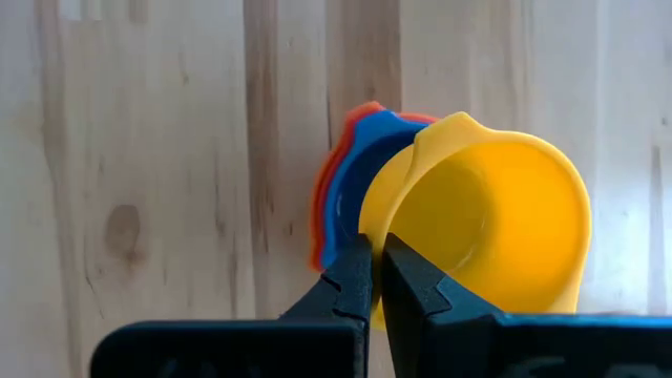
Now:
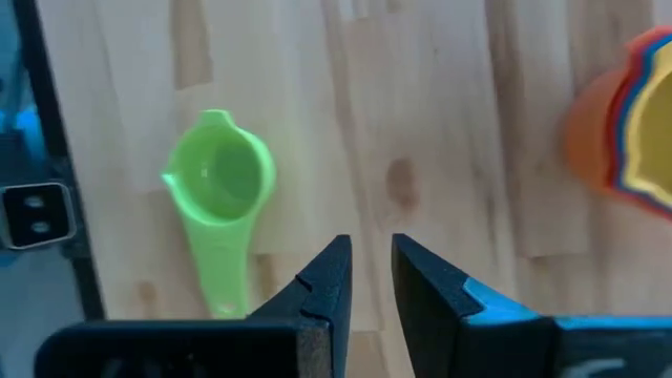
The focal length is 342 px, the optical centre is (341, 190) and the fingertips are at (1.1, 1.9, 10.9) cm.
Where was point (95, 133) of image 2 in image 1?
out of view
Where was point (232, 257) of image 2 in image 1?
out of view
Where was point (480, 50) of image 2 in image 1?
[236, 87]
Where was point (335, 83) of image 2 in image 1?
[43, 92]
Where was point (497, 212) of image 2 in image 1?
[240, 273]
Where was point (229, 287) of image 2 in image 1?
out of view
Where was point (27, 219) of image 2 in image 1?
out of view
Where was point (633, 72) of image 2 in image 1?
[344, 142]
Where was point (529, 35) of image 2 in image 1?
[289, 80]
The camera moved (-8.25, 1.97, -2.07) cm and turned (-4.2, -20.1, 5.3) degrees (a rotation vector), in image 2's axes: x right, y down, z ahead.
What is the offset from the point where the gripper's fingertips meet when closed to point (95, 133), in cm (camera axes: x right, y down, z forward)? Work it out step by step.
Same point in image 1: out of view, so can't triangulate
Depth by eye ~ 26.1 cm
Right of the camera ~ -19.1 cm
Down from the camera ~ -4.4 cm
Offset = (right, down, depth) - fingertips = (-19.1, -4.4, 26.1) - (1.1, 1.9, 10.9) = (-20.2, -6.3, 15.2) cm
Is that point where the fingertips would close? no
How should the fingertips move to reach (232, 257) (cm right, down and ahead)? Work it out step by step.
Same point in image 1: out of view, so can't triangulate
Depth by eye ~ 21.9 cm
Right of the camera = (x - centre x) * depth / focal length = (232 - 341) * 21.9 / 342 = -7.0 cm
Down from the camera = (y - centre y) * depth / focal length = (257 - 190) * 21.9 / 342 = 4.3 cm
Offset = (right, down, depth) - fingertips = (-7.0, 4.3, 21.9) - (1.1, 1.9, 10.9) = (-8.1, 2.4, 11.0) cm
Is that point where the fingertips would close? no
